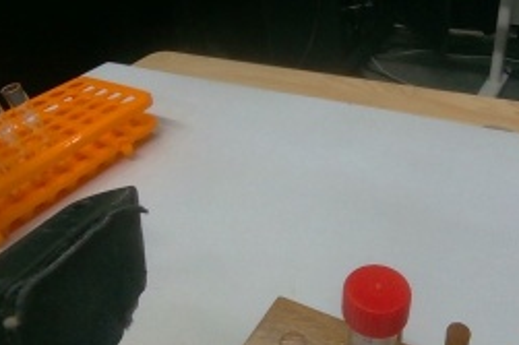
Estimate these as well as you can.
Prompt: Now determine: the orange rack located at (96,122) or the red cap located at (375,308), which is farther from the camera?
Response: orange rack

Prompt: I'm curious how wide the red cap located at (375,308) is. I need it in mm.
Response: 19

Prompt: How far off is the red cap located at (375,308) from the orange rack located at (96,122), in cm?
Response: 37.1

